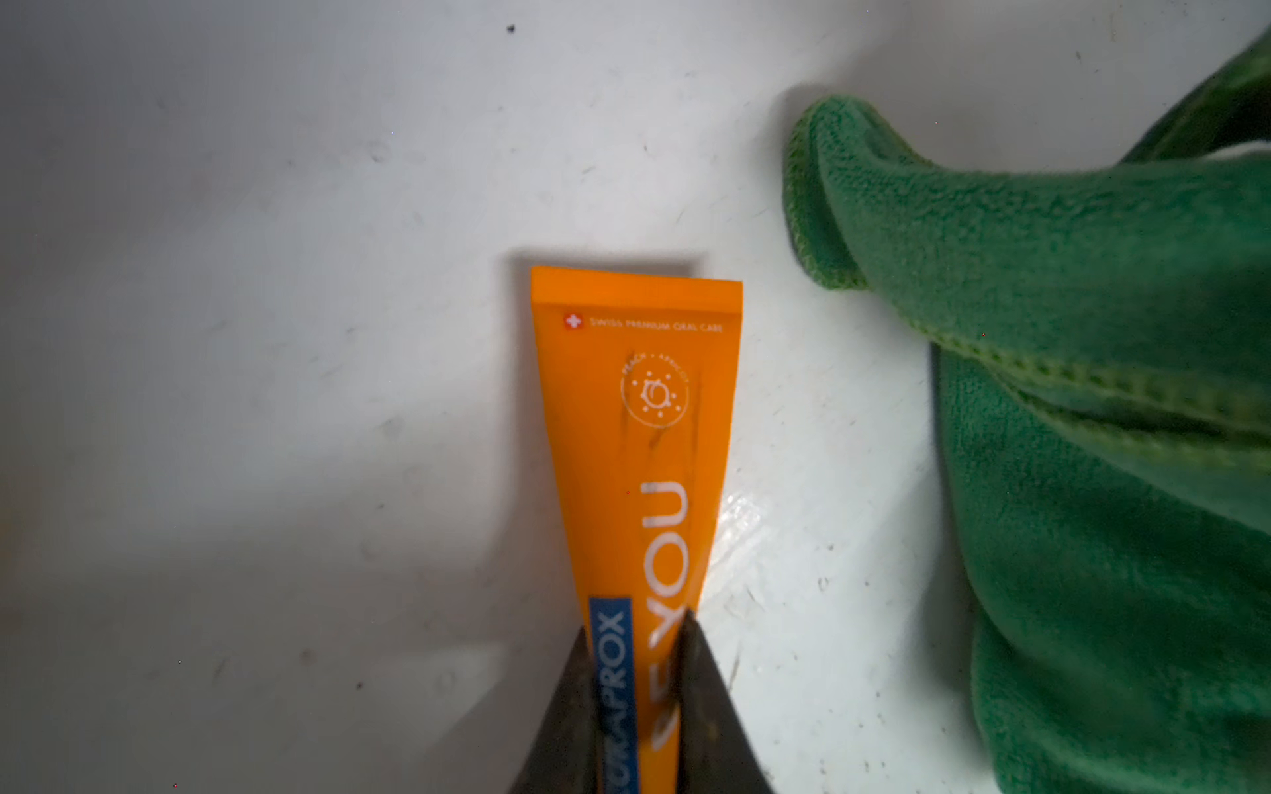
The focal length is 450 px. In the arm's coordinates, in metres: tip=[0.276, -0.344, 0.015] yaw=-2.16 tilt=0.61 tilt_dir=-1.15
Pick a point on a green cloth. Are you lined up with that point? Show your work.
Green cloth: pixel (1083, 288)
Spot straight below the gripper: (633, 641)
Offset right in the image ≈ 0.048 m
Offset up in the image ≈ 0.062 m
Image right, in the arm's axes = (cos(yaw), sin(yaw)) = (cos(-2.16), sin(-2.16)) = (-0.556, -0.831)
Image up, in the arm's axes = (-sin(yaw), cos(yaw)) = (0.831, -0.556)
Move = offset right × image right + offset up × image up = 0.048 × (-0.556, -0.831) + 0.062 × (0.831, -0.556) = (0.025, -0.074) m
Target = tip + move = (0.276, -0.344) + (0.025, -0.074) = (0.301, -0.418) m
Length of the move = √(0.025² + (-0.074)²) = 0.078 m
Lined up (within 0.02 m)? 0.078 ≥ 0.02, so no
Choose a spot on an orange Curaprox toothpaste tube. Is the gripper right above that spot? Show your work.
Orange Curaprox toothpaste tube: pixel (637, 340)
Spot straight below the gripper: (633, 641)
Offset right in the image ≈ -0.004 m
Offset up in the image ≈ 0.059 m
Image right, in the arm's axes = (cos(yaw), sin(yaw)) = (cos(-2.16), sin(-2.16)) = (-0.556, -0.831)
Image up, in the arm's axes = (-sin(yaw), cos(yaw)) = (0.831, -0.556)
Move = offset right × image right + offset up × image up = -0.004 × (-0.556, -0.831) + 0.059 × (0.831, -0.556) = (0.051, -0.029) m
Target = tip + move = (0.276, -0.344) + (0.051, -0.029) = (0.327, -0.373) m
Length of the move = √(0.051² + (-0.029)²) = 0.059 m
Lined up (within 0.02 m)? 0.059 ≥ 0.02, so no
